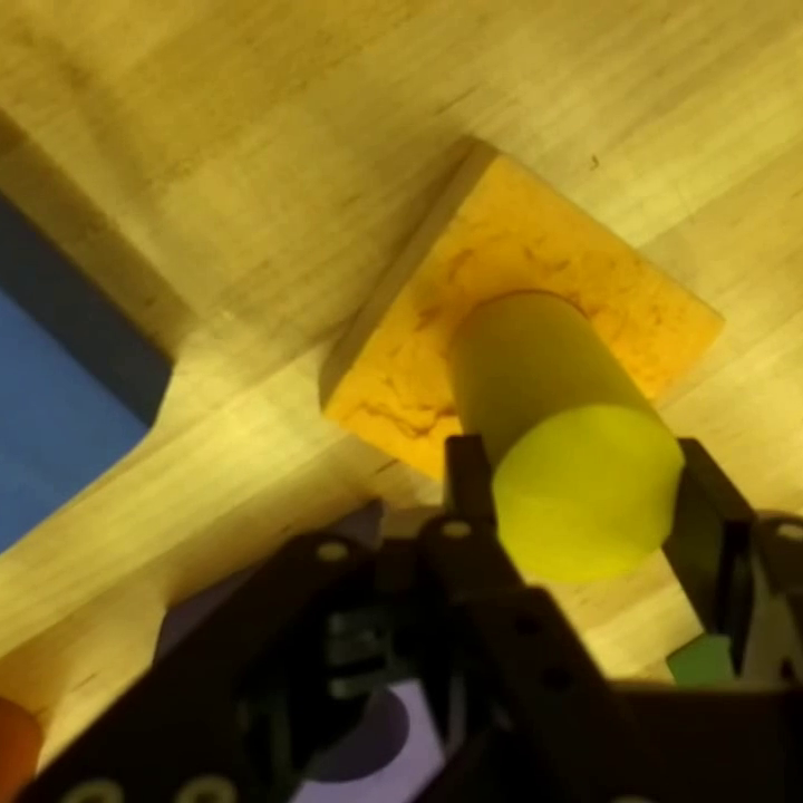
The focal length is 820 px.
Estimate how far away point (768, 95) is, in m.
0.201
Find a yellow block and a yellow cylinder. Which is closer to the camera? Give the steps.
Yellow block: at (504, 241), depth ≈ 18.4 cm
Yellow cylinder: at (584, 450), depth ≈ 15.3 cm
Compare the depths: 15.3 < 18.4
Answer: yellow cylinder
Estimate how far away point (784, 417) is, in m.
0.241
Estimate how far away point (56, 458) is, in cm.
17.8
